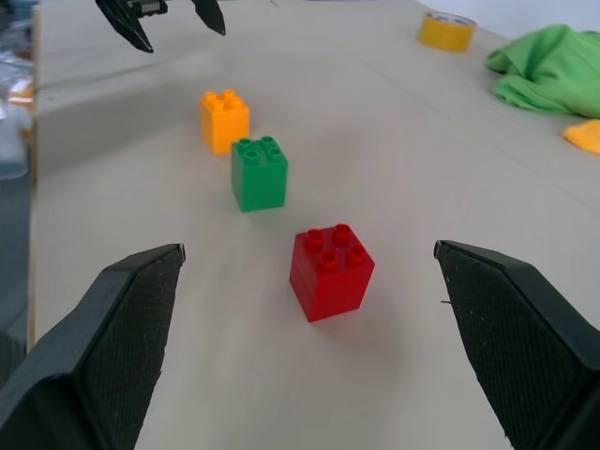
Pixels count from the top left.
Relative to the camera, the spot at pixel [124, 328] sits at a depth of 2.6 in.
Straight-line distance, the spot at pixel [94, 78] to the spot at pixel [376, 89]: 12.6 in.
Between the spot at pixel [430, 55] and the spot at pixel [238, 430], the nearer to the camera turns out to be the spot at pixel [238, 430].
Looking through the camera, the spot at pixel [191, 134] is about 12.8 in away.
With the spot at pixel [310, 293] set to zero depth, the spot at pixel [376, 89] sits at 10.3 in.
